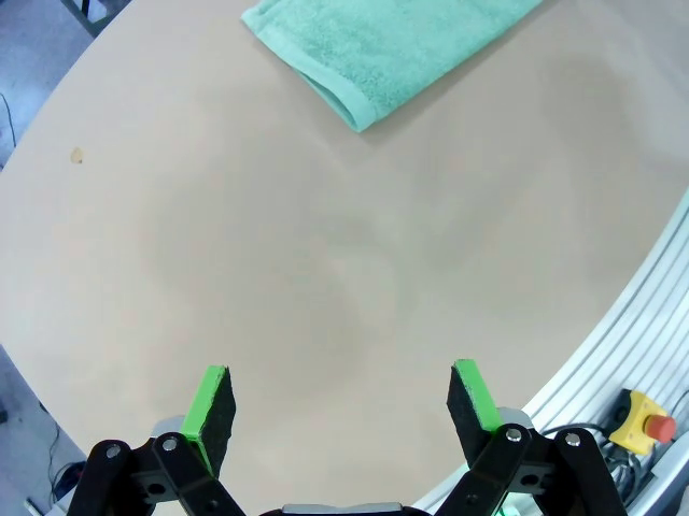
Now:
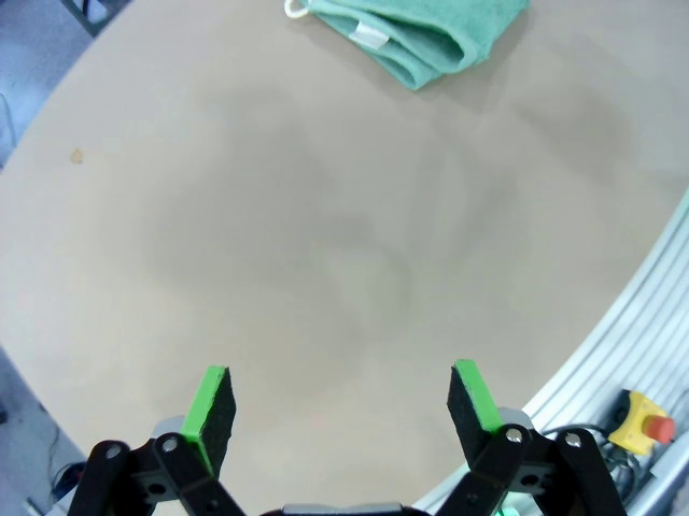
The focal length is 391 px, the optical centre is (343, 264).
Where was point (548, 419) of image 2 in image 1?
[548, 419]
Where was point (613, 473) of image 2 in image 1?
[613, 473]
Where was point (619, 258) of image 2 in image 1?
[620, 257]
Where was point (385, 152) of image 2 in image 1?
[385, 151]
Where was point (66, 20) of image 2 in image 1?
[66, 20]
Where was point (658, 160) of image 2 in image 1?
[658, 159]
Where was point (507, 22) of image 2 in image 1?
[507, 20]
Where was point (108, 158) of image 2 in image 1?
[107, 158]
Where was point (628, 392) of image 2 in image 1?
[629, 392]
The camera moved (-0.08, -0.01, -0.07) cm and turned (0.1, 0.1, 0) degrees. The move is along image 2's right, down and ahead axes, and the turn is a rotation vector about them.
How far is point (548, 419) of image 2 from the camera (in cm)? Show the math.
In image 1: (548, 419)
Lens distortion: too large to triangulate
Depth ≈ 46.3 cm
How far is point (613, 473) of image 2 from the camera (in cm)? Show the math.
In image 1: (613, 473)
Lens distortion: too large to triangulate
Depth ≈ 46.1 cm
